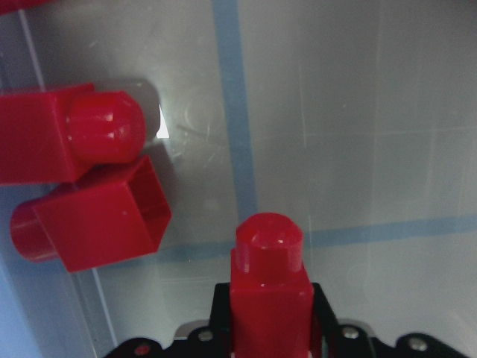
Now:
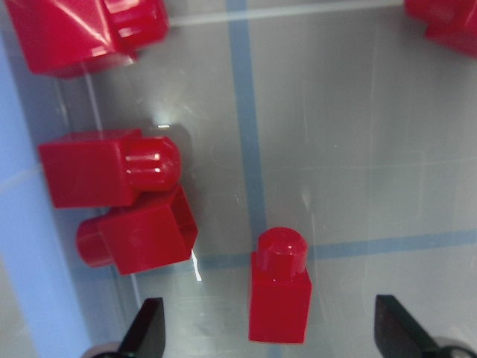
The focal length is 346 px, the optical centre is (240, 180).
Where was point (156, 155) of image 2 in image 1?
[109, 115]
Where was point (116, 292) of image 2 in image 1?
[75, 287]
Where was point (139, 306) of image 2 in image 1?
[103, 305]
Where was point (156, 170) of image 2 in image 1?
[110, 135]
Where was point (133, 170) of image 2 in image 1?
[76, 136]
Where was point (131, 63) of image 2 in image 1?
out of view
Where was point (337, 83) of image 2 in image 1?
[349, 25]
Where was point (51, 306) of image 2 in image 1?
out of view
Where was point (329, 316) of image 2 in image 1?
hidden
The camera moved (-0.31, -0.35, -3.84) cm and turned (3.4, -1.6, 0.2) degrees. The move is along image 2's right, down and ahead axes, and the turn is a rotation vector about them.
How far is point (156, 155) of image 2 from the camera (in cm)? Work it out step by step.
Same point in image 1: (109, 115)
Lens distortion: small
Corrected for the turn = (109, 115) rotated by (-3.4, 1.6, -0.2) degrees = (121, 137)
Disparity in x = 121 − 156 = -35 px
Pixels from centre = 121 − 240 = -119 px
Depth = (focal length × move right − pixels from centre × move ahead) / disparity = (346 × (-0.31) − (-119) × (-3.84)) / (-35) = (-107.26 − 456.96) / (-35) = -564.22 / (-35) = 16.1 cm
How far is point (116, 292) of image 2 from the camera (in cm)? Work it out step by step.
Same point in image 1: (75, 287)
Lens distortion: small
Corrected for the turn = (75, 287) rotated by (-3.4, 1.6, -0.2) degrees = (84, 309)
Disparity in x = 84 − 116 = -32 px
Pixels from centre = 84 − 240 = -156 px
Depth = (focal length × move right − pixels from centre × move ahead) / disparity = (346 × (-0.31) − (-156) × (-3.84)) / (-32) = (-107.26 − 599.04) / (-32) = -706.3 / (-32) = 22.1 cm
